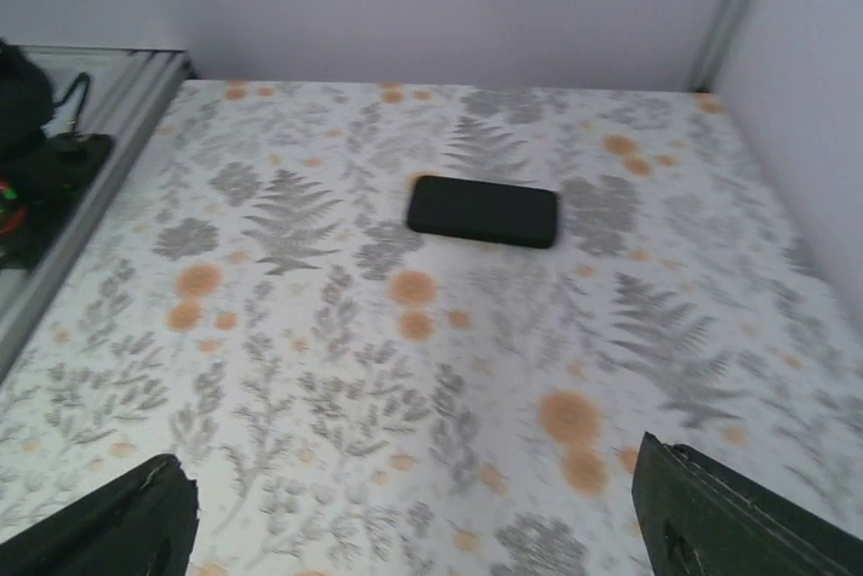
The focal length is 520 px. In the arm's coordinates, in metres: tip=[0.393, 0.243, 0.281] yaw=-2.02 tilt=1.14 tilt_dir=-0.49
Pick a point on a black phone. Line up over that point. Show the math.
Black phone: pixel (484, 211)
Where the gripper would land: below the image
Gap right in the image: about 0.075 m
Gap up in the image: about 0.363 m
Image right, in the arm's axes = (cos(yaw), sin(yaw)) = (cos(-2.02), sin(-2.02)) = (-0.434, -0.901)
Image up, in the arm's axes = (-sin(yaw), cos(yaw)) = (0.901, -0.434)
Move = gap right * image right + gap up * image up = 0.075 * (-0.434, -0.901) + 0.363 * (0.901, -0.434) = (0.295, -0.225) m
Target = tip + move = (0.393, 0.243) + (0.295, -0.225) = (0.688, 0.018) m
Length of the move = sqrt(0.295^2 + (-0.225)^2) = 0.371 m
Lined up before the move (within 0.02 m)? 0.371 >= 0.02, so no
